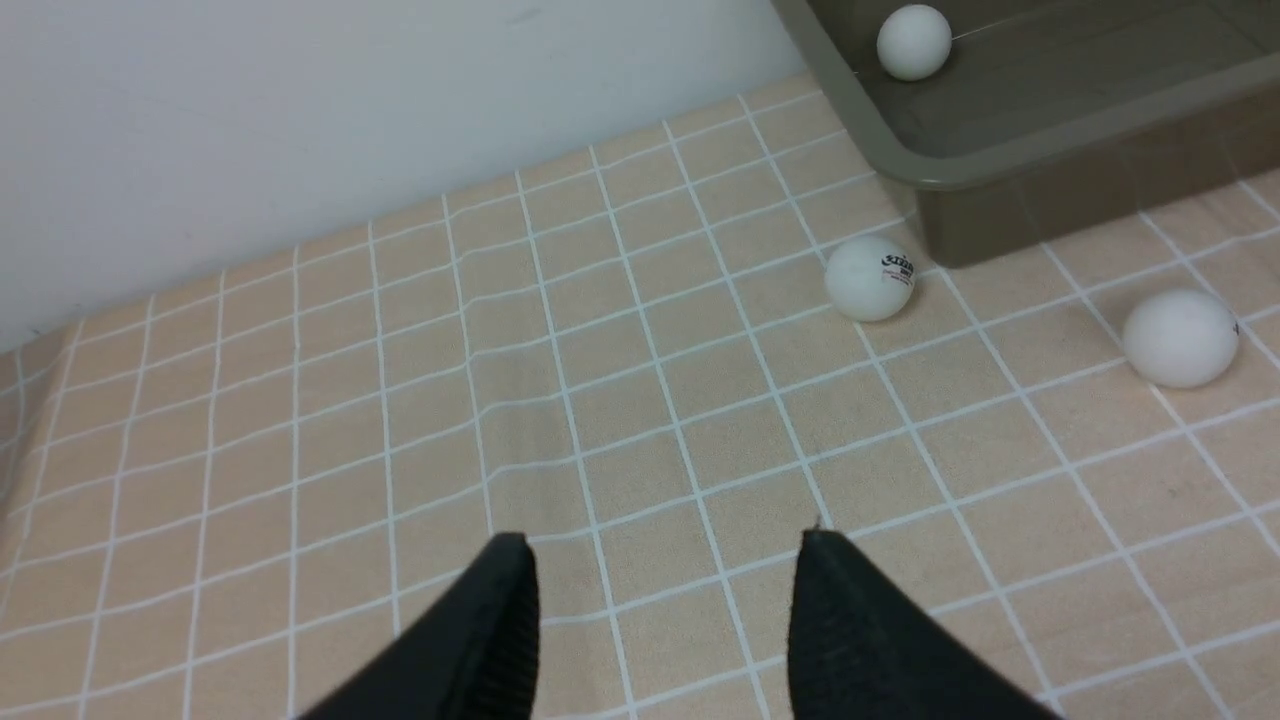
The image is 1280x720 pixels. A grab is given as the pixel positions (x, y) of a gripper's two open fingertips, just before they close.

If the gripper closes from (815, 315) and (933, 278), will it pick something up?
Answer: No

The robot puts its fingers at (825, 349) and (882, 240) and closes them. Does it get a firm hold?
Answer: No

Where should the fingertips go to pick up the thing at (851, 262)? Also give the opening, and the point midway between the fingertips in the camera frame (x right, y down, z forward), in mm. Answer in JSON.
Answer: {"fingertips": [[813, 254], [898, 361]], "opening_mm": 77, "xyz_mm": [97, -31, 419]}

